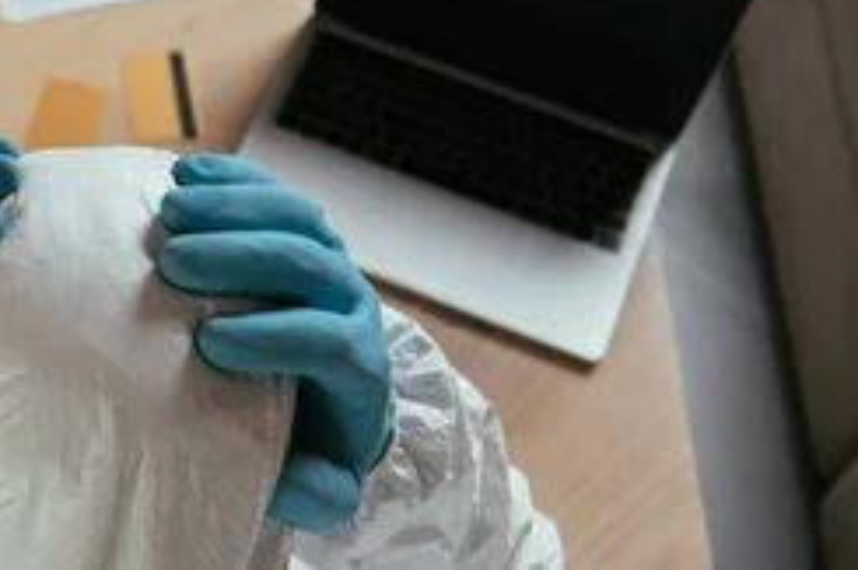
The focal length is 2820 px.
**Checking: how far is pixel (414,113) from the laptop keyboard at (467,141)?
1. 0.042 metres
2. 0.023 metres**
1

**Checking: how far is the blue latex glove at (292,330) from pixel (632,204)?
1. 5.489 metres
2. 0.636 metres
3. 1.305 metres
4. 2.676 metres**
2

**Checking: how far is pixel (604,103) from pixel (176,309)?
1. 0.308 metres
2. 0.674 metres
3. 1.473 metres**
2

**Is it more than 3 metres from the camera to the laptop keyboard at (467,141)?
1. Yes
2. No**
2

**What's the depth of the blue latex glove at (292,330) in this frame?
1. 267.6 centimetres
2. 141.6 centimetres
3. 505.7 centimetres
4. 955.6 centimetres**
2

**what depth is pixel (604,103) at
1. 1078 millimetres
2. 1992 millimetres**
2

